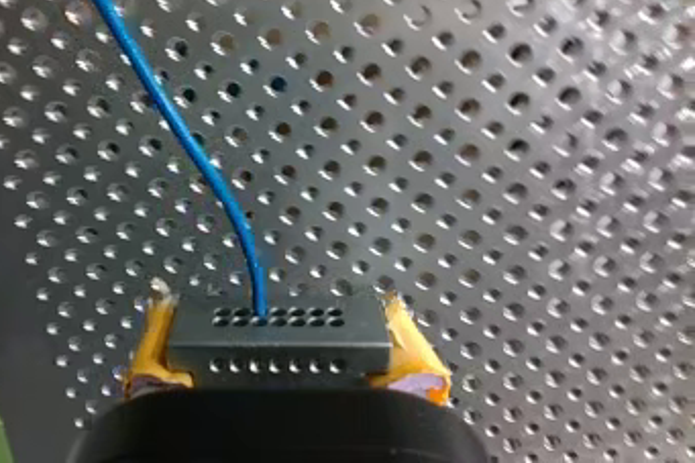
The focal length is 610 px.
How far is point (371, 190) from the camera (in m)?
0.28
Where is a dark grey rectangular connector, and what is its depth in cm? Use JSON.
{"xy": [318, 343], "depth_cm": 11.1}
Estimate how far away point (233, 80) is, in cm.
26.7
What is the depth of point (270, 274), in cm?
30.0
